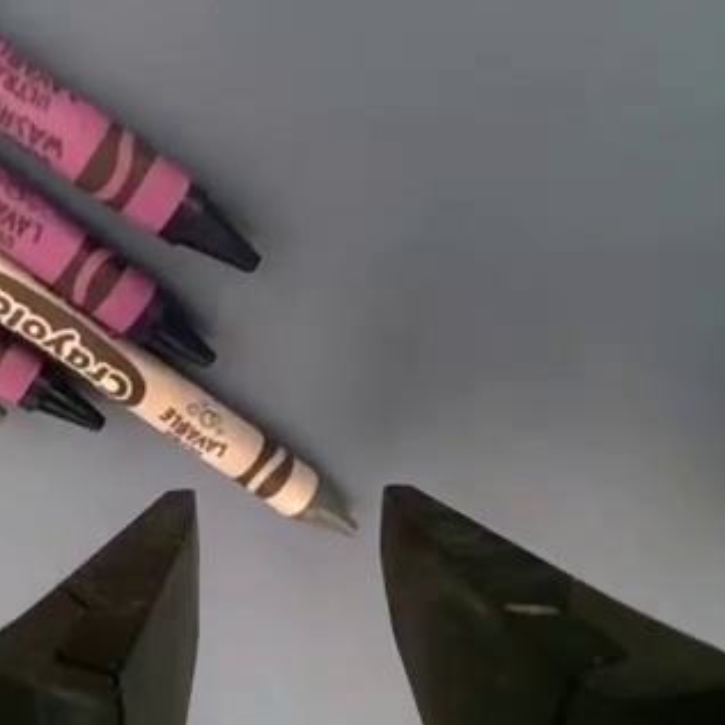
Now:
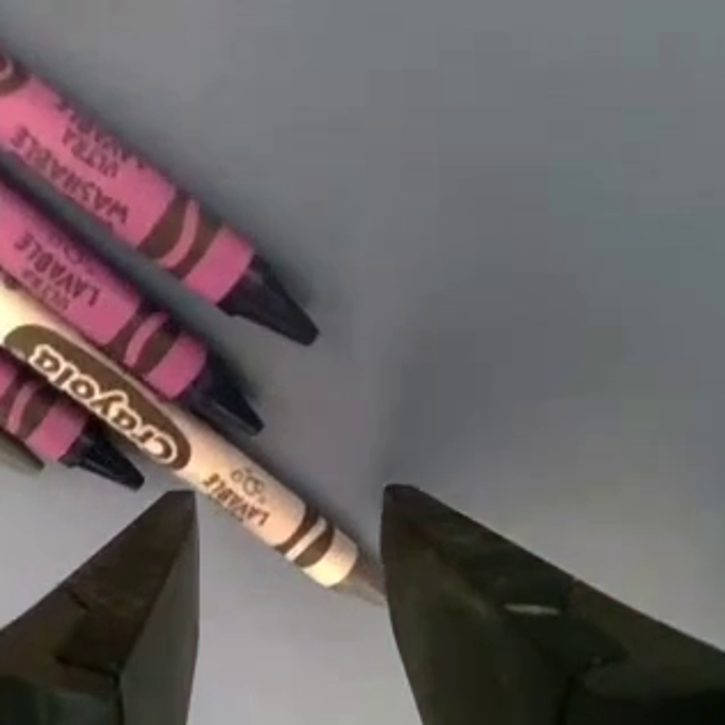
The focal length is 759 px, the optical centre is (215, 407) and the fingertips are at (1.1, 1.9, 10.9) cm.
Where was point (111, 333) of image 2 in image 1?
[57, 271]
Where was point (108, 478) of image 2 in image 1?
[70, 421]
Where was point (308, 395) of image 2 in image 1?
[259, 327]
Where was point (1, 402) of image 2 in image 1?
out of view
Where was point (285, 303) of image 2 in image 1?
[226, 232]
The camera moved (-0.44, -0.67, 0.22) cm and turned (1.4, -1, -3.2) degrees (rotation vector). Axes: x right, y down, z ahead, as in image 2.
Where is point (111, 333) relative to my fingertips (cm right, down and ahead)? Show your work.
Match in image 1: (57, 271)
Lens distortion: small
With the camera's turn undone = (57, 271) rotated by (-1.4, 1, 3.2) degrees = (79, 282)
Disparity in y = 282 - 333 = -51 px
Pixels from centre = 282 - 407 = -125 px
Depth = (focal length · move down - pixels from centre · move ahead) / disparity = (759 · (-0.67) - (-125) · 0.22) / (-51) = (-508.53 - (-27.5)) / (-51) = -481.03 / (-51) = 9.4 cm
Right of the camera = (x - centre x) · depth / focal length = (111 - 215) · 9.4 / 759 = -1.3 cm
Down from the camera = (y - centre y) · depth / focal length = (333 - 407) · 9.4 / 759 = -0.9 cm
Offset = (right, down, depth) - fingertips = (-1.3, -0.9, 9.4) - (1.1, 1.9, 10.9) = (-2.4, -2.8, -1.5) cm
Between the fingers? no
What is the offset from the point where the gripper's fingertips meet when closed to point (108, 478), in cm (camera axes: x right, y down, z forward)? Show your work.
Match in image 1: (70, 421)
Lens distortion: small
With the camera's turn undone = (70, 421) rotated by (-1.4, 1, 3.2) degrees = (83, 432)
Disparity in y = 432 - 478 = -46 px
Pixels from centre = 432 - 407 = 25 px
Depth = (focal length · move down - pixels from centre · move ahead) / disparity = (759 · (-0.67) - 25 · 0.22) / (-46) = (-508.53 - 5.5) / (-46) = -514.03 / (-46) = 11.2 cm
Right of the camera = (x - centre x) · depth / focal length = (108 - 215) · 11.2 / 759 = -1.6 cm
Down from the camera = (y - centre y) · depth / focal length = (478 - 407) · 11.2 / 759 = 1.0 cm
Offset = (right, down, depth) - fingertips = (-1.6, 1.0, 11.2) - (1.1, 1.9, 10.9) = (-2.7, -0.9, 0.3) cm
Between the fingers? maybe
